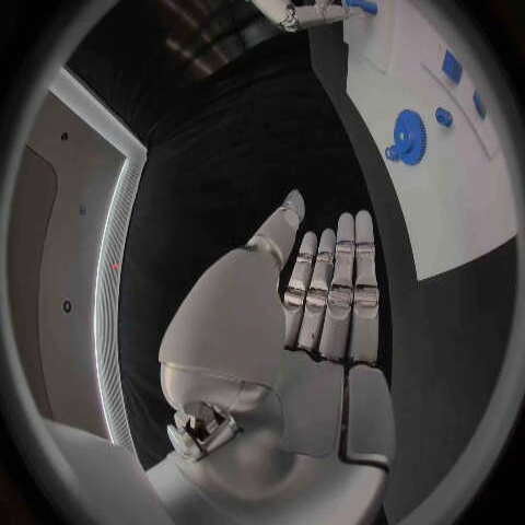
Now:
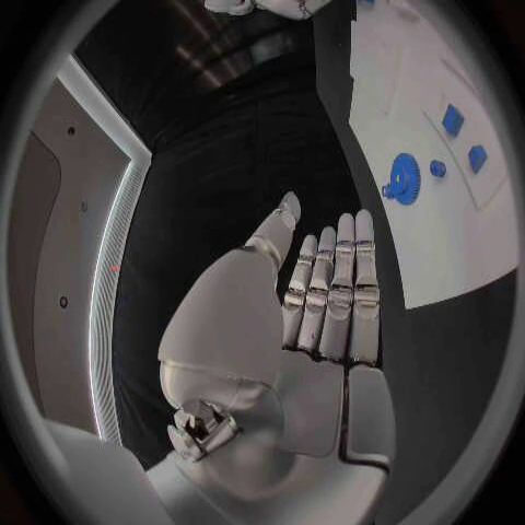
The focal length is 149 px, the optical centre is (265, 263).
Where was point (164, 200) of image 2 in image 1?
[162, 193]
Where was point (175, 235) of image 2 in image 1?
[174, 227]
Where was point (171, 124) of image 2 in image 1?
[164, 117]
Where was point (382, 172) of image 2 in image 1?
[384, 135]
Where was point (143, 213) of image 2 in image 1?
[142, 209]
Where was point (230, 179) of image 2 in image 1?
[227, 165]
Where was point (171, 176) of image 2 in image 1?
[167, 169]
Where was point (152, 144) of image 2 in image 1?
[147, 139]
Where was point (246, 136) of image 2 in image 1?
[242, 120]
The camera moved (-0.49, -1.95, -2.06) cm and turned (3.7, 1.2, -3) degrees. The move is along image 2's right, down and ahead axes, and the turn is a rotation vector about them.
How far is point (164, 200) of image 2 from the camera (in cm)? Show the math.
In image 1: (162, 193)
Lens distortion: too large to triangulate
Depth ≈ 106.7 cm
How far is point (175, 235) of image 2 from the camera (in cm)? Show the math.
In image 1: (174, 227)
Lens distortion: too large to triangulate
Depth ≈ 94.6 cm
